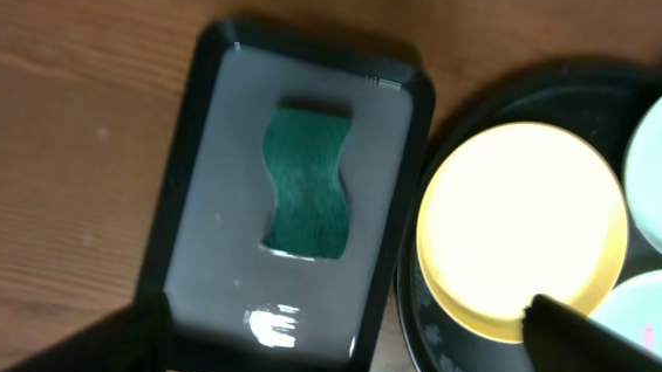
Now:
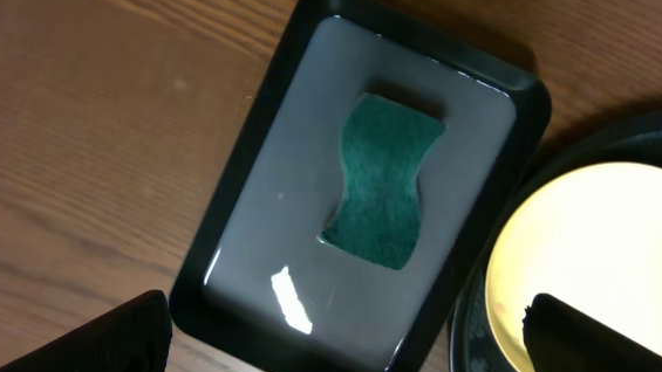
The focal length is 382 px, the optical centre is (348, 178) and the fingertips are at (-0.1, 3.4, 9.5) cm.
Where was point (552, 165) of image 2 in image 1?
[451, 139]
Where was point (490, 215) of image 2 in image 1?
[407, 193]
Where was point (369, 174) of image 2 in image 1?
[293, 178]
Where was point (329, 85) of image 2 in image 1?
[244, 108]
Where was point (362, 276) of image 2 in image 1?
[308, 273]
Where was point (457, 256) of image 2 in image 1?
[388, 235]
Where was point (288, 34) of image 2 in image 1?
[194, 69]
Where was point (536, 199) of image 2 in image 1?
[443, 170]
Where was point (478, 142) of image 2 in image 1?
[386, 131]
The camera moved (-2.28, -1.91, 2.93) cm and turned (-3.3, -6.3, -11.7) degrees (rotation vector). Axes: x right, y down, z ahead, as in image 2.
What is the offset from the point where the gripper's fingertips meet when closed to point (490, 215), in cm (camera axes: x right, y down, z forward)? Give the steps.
In image 1: (407, 193)
Lens distortion: small
Without the rotation = (407, 193) rotated by (3.3, 6.3, 11.7) degrees = (448, 187)
Parallax in x = 448 - 490 = -42 px
Pixels from centre = 448 - 348 = 100 px
Depth = (focal length * move right - pixels from centre * move ahead) / parallax = (382 * (-2.28) - 100 * 2.93) / (-42) = (-870.96 - 293) / (-42) = -1163.96 / (-42) = 27.7 cm
Right of the camera = (x - centre x) * depth / focal length = (490 - 348) * 27.7 / 382 = 10.3 cm
Down from the camera = (y - centre y) * depth / focal length = (215 - 178) * 27.7 / 382 = 2.7 cm
From the fingertips = (right, down, depth) - fingertips = (10.3, 2.7, 27.7) - (-0.1, 3.4, 9.5) = (10.4, -0.7, 18.2) cm
Between the fingers? no
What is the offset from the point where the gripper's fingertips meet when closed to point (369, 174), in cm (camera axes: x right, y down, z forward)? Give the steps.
In image 1: (293, 178)
Lens distortion: small
Without the rotation = (293, 178) rotated by (3.3, 6.3, 11.7) degrees = (338, 149)
Parallax in x = 338 - 369 = -31 px
Pixels from centre = 338 - 348 = -10 px
Depth = (focal length * move right - pixels from centre * move ahead) / parallax = (382 * (-2.28) - (-10) * 2.93) / (-31) = (-870.96 - (-29.3)) / (-31) = -841.66 / (-31) = 27.2 cm
Right of the camera = (x - centre x) * depth / focal length = (369 - 348) * 27.2 / 382 = 1.5 cm
Down from the camera = (y - centre y) * depth / focal length = (174 - 178) * 27.2 / 382 = -0.3 cm
From the fingertips = (right, down, depth) - fingertips = (1.5, -0.3, 27.2) - (-0.1, 3.4, 9.5) = (1.6, -3.7, 17.7) cm
Between the fingers? no
